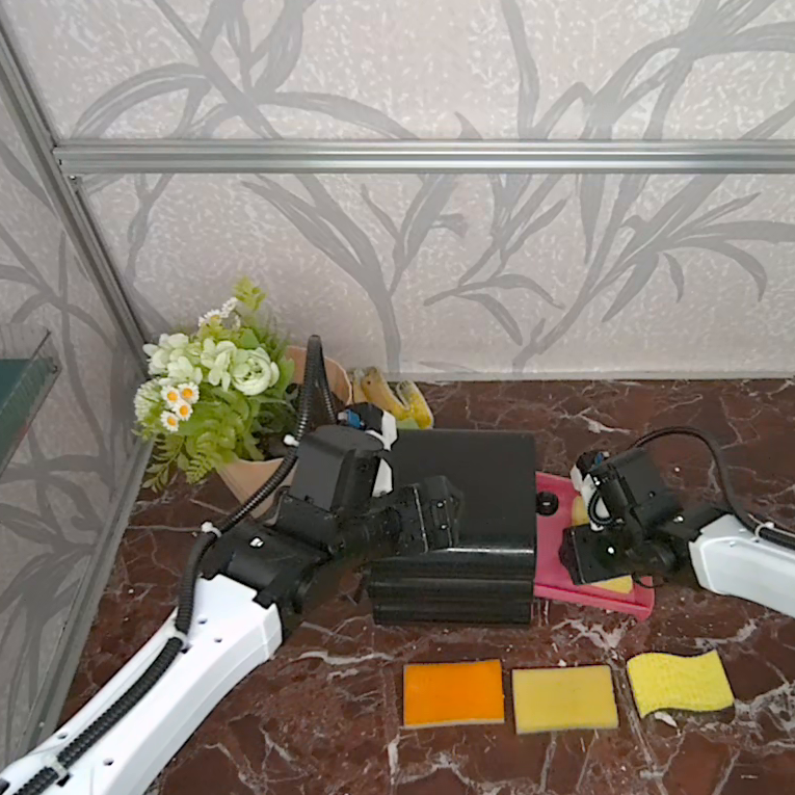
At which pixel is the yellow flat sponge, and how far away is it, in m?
(567, 697), 0.884 m
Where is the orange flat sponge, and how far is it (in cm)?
(436, 694), 89.4 cm
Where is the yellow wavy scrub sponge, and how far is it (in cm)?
(659, 680), 89.5 cm
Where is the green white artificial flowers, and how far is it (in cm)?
(210, 395), 81.1 cm
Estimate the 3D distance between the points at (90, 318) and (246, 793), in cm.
68.7
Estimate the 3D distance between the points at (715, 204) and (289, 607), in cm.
80.7
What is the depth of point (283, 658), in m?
0.93
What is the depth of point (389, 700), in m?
0.90
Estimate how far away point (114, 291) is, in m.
1.10
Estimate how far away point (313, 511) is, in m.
0.59
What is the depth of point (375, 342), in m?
1.22
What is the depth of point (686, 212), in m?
1.05
